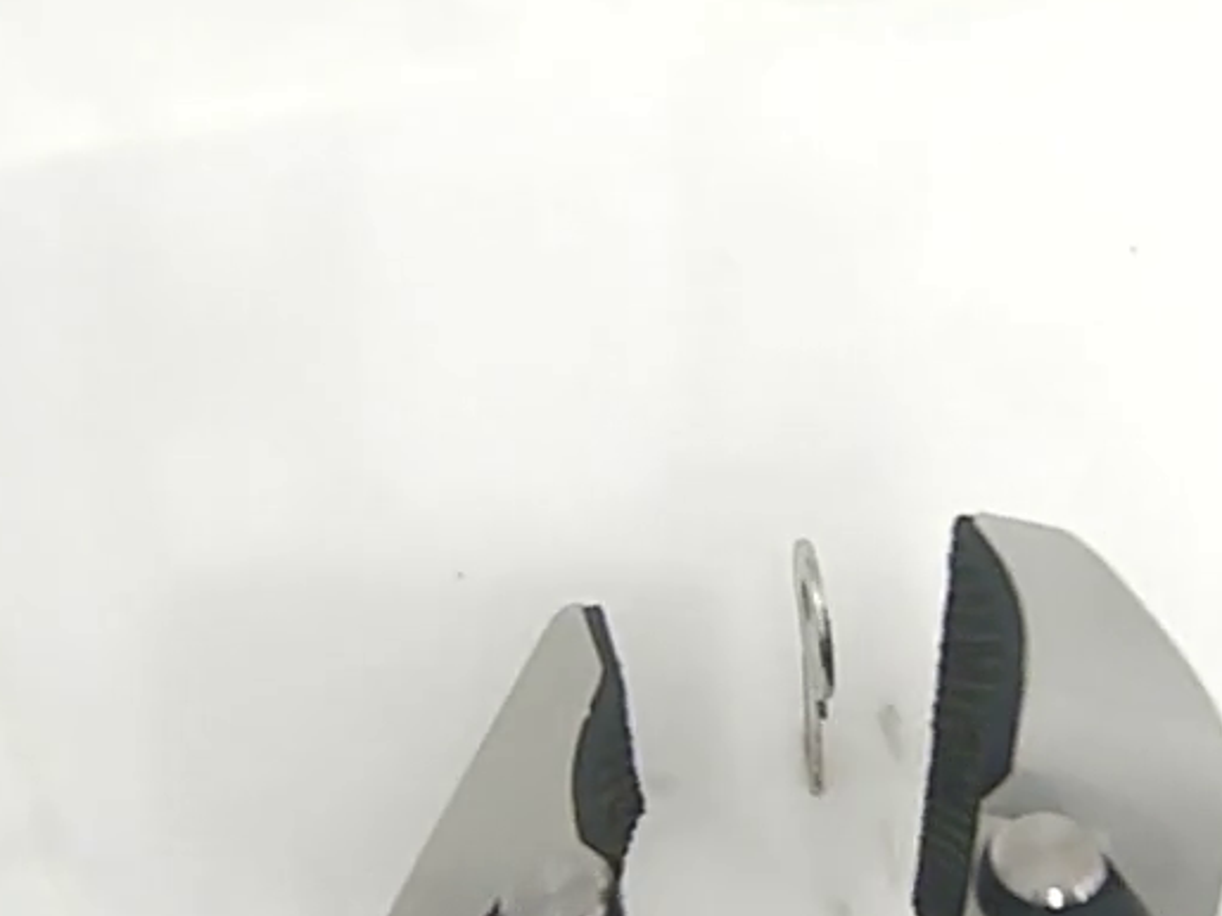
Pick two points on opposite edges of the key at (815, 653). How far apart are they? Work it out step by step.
True size ≈ 3.4 cm
Edge pixels: (808, 539), (824, 788)
Size in pixels = √((824 − 808)² + (788 − 539)²) = 250 px
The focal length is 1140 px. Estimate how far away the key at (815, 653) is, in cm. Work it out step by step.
Distance from the camera = focal length × true size / size in pixels = 1140 × 3.4 / 250 = 15.5 cm
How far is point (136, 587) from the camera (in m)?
0.146
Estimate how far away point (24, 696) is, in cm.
14.5
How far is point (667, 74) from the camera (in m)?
0.153
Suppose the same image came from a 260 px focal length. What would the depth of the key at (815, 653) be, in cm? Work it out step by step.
Distance from the camera = focal length × true size / size in pixels = 260 × 3.4 / 250 = 3.5 cm
